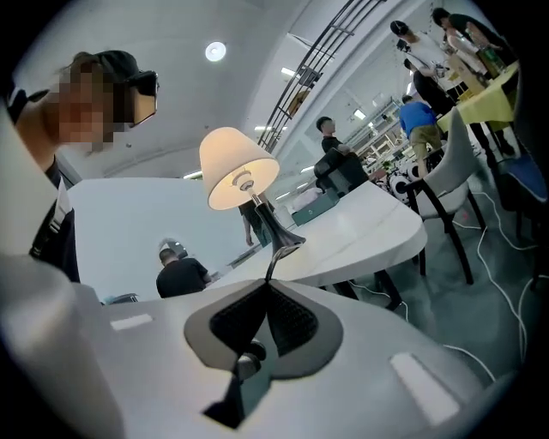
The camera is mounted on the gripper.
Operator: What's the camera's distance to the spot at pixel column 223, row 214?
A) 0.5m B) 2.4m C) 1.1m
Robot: B) 2.4m
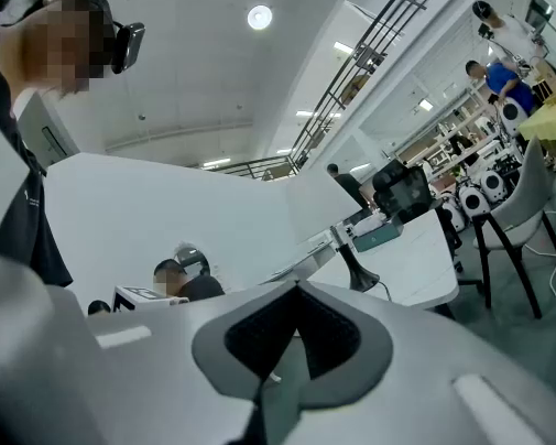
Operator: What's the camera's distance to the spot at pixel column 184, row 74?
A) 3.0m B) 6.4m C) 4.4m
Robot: A) 3.0m
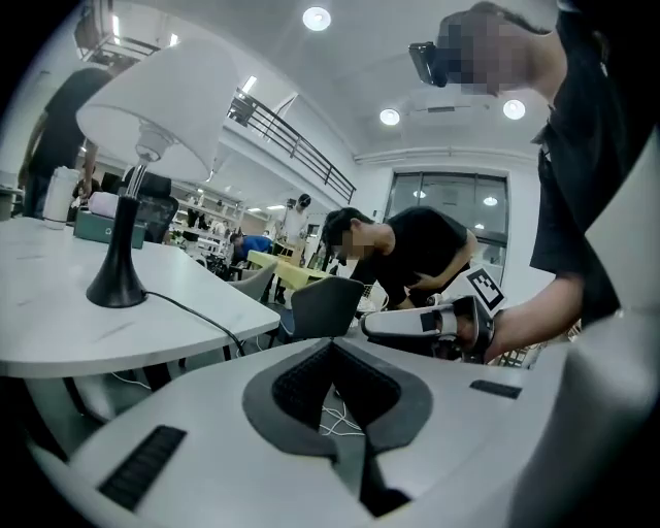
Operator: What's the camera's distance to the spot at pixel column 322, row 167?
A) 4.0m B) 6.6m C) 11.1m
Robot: A) 4.0m
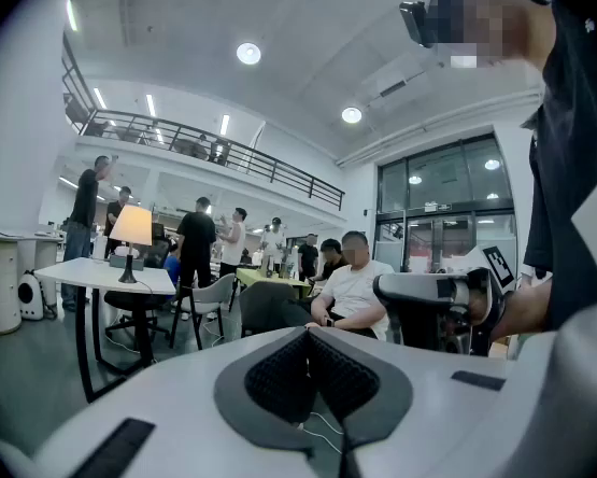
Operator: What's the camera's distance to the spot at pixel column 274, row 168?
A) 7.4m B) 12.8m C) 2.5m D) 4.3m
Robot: D) 4.3m
